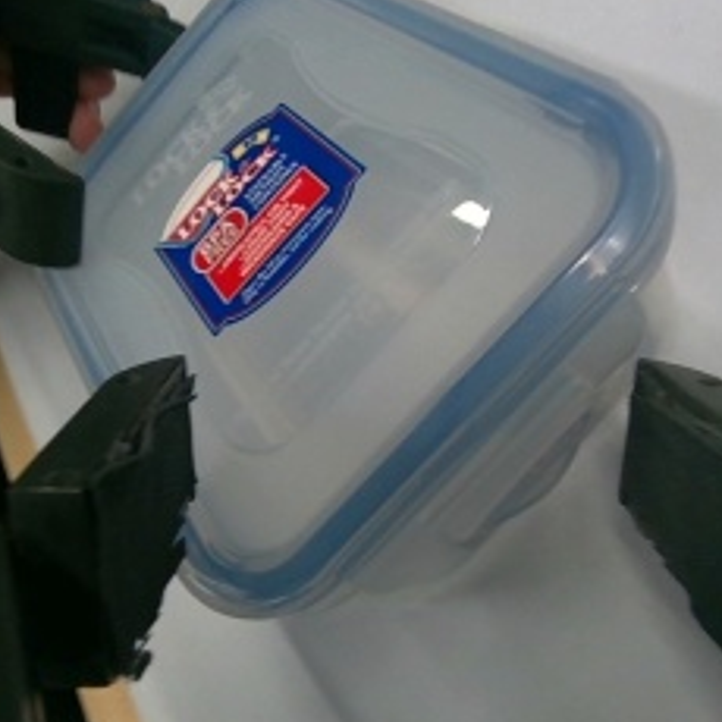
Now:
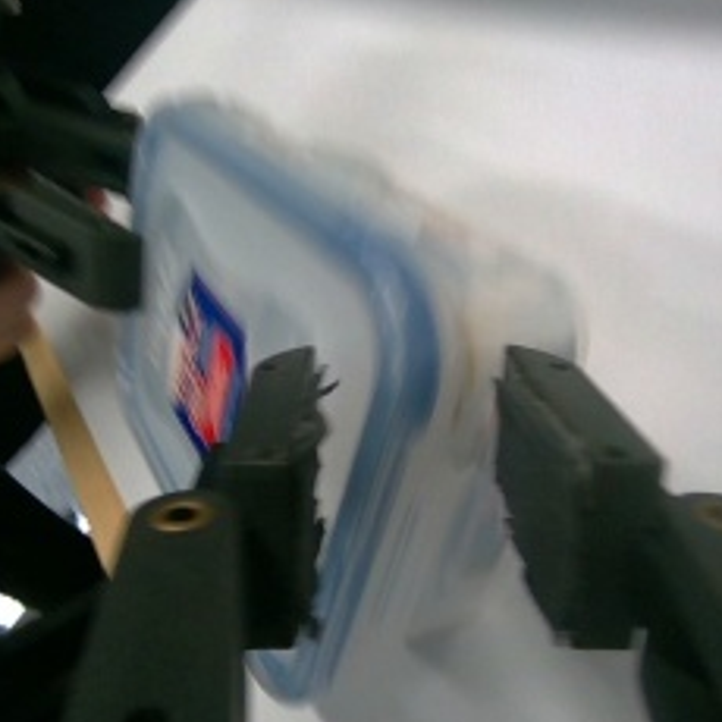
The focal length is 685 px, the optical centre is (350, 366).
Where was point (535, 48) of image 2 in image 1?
out of view
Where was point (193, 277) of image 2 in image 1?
moved
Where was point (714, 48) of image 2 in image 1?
out of view
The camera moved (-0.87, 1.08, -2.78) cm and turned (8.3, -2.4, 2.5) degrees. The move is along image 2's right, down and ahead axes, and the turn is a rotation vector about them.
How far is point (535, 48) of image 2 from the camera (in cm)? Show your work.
Same point in image 1: out of view, so can't triangulate
Estimated depth ~ 22.3 cm
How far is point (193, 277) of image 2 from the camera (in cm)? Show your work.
Same point in image 1: it moved, so can't triangulate
Estimated depth ~ 16.4 cm
